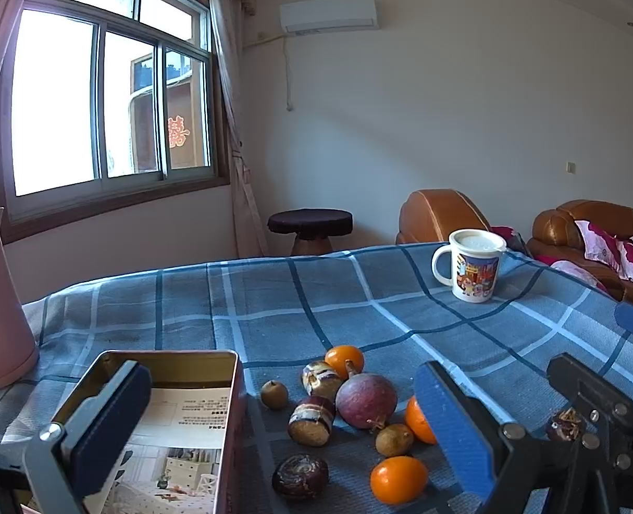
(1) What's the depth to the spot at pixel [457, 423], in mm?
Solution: Somewhere near 77mm.
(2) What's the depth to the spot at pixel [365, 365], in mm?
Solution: Somewhere near 327mm.
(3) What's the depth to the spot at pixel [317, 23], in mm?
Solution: Somewhere near 2048mm.
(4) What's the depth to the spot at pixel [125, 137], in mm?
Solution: Somewhere near 1394mm.
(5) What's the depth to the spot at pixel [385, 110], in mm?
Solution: Somewhere near 2282mm.
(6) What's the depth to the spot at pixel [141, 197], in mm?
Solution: Somewhere near 1420mm.
